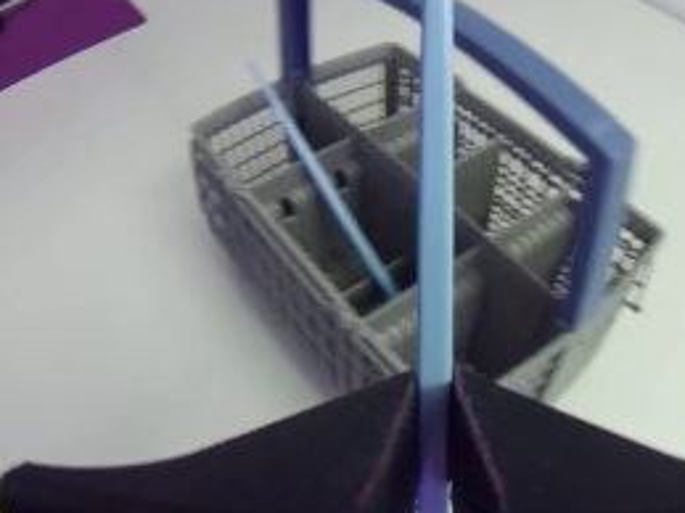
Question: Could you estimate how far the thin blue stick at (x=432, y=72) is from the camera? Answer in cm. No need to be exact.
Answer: Looks like 11 centimeters.

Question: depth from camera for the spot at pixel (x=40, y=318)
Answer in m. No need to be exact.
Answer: Somewhere near 0.40 meters.

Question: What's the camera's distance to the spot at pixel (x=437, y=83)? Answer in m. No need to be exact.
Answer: The camera is 0.11 meters from the spot at pixel (x=437, y=83).

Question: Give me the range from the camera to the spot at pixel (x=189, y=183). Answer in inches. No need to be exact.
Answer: 19 inches from the camera.

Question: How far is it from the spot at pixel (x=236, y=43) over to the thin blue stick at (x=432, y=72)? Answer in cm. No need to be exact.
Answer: approx 55 centimeters

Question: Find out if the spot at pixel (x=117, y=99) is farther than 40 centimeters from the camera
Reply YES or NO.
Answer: YES

